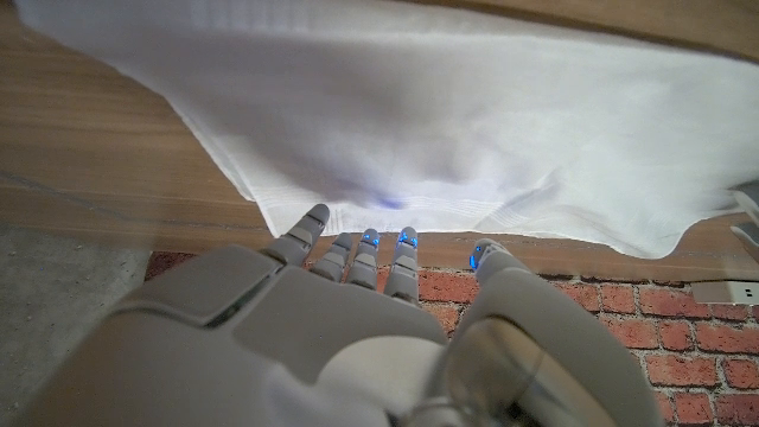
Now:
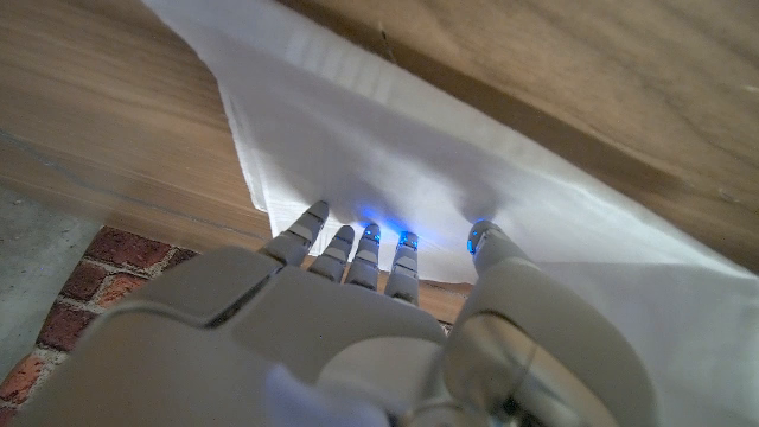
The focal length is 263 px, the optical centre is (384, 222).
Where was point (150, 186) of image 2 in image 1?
[182, 206]
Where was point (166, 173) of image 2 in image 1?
[193, 191]
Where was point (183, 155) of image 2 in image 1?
[203, 170]
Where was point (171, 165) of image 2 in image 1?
[195, 182]
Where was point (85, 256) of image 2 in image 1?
[146, 281]
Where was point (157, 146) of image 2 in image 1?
[178, 168]
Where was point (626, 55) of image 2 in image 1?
out of view
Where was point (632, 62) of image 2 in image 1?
out of view
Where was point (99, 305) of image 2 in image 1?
hidden
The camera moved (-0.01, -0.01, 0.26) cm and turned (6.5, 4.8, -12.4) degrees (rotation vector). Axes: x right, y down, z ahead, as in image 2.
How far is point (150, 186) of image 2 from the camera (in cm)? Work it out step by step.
In image 1: (182, 206)
Lens distortion: small
Without the rotation = (182, 206) rotated by (-6.5, -4.8, 12.4) degrees = (153, 187)
Parallax in x = 153 − 150 = 3 px, too small to triangulate
Estimated depth ≈ 25.4 cm
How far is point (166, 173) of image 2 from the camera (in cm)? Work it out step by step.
In image 1: (193, 191)
Lens distortion: small
Without the rotation = (193, 191) rotated by (-6.5, -4.8, 12.4) degrees = (170, 175)
Parallax in x = 170 − 166 = 4 px, too small to triangulate
Estimated depth ≈ 21.6 cm
